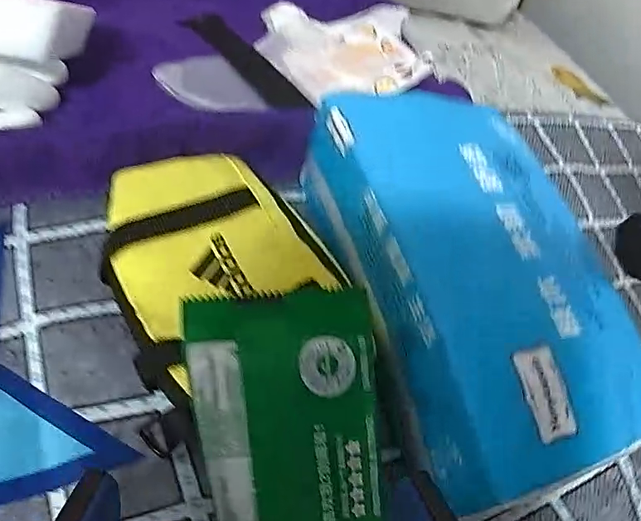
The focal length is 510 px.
(1) the black strap located at (241, 55) further from lens than the green packet located at (299, 503)
1. Yes
2. No
Solution: 1.
(2) From this vantage point, how far off is the small printed bag located at (349, 55)?
1. 63.6 centimeters
2. 96.2 centimeters
3. 27.7 centimeters
4. 42.0 centimeters
Solution: 3.
(3) Of the purple towel located at (100, 104) and the grey checked cover located at (639, 163), which lies nearer to the camera?
1. the grey checked cover
2. the purple towel
Solution: 2.
(4) Work out how far the white block located at (26, 21) is from the camera's viewpoint.
1. 18.5 centimeters
2. 7.3 centimeters
3. 11.6 centimeters
4. 4.6 centimeters
Solution: 1.
(5) Tell me how far into the scene the yellow pouch located at (208, 237) sits, measured from the camera.
1. 17.9 centimeters
2. 26.6 centimeters
3. 8.0 centimeters
4. 12.0 centimeters
Solution: 1.
